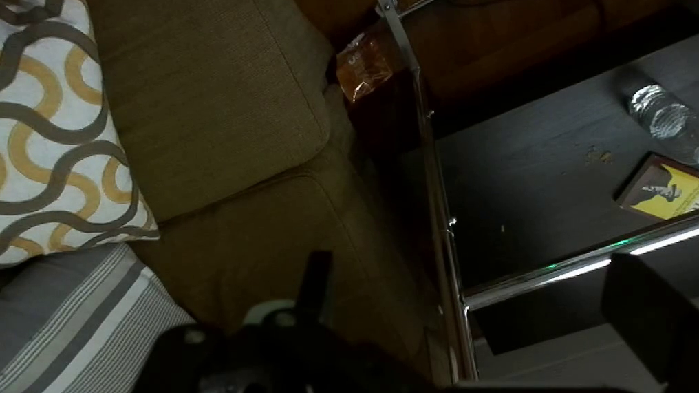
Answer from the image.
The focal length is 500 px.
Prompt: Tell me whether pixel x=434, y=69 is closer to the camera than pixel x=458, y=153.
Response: no

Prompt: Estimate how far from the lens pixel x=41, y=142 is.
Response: around 784 mm

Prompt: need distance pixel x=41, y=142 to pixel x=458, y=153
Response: around 656 mm

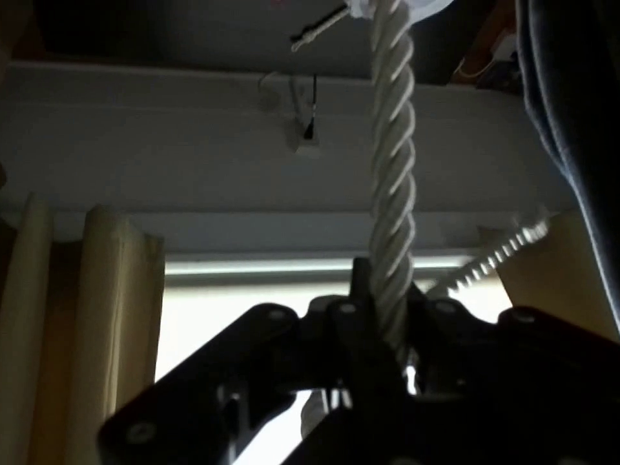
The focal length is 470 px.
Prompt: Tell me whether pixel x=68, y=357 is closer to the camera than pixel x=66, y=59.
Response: yes

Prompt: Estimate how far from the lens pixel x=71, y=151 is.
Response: around 1275 mm

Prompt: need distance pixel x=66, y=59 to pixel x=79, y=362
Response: around 1049 mm

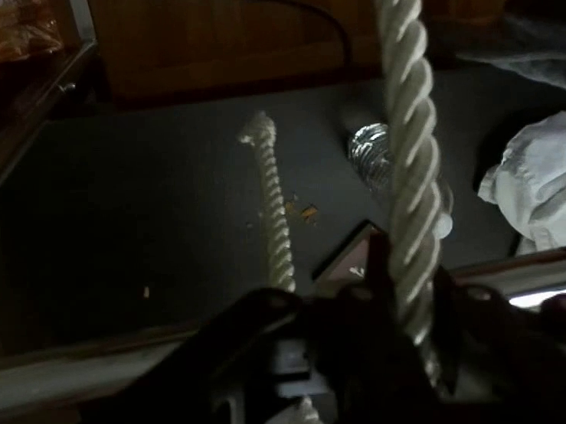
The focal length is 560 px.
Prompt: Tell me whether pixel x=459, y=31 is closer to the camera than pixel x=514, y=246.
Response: yes

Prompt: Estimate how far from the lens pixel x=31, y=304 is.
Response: around 682 mm

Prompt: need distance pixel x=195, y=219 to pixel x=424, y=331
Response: around 538 mm

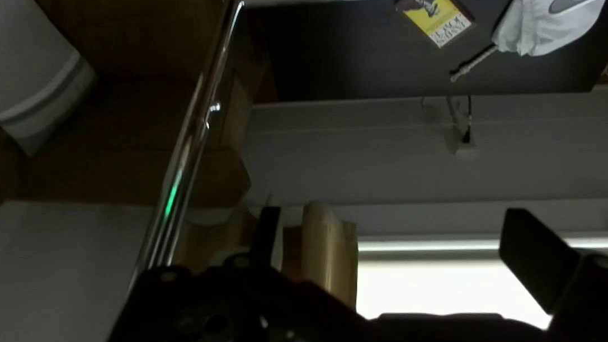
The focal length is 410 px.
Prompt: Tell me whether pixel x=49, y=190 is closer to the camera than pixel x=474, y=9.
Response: no

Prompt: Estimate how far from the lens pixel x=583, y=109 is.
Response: around 1545 mm

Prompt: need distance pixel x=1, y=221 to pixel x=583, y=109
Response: around 2174 mm

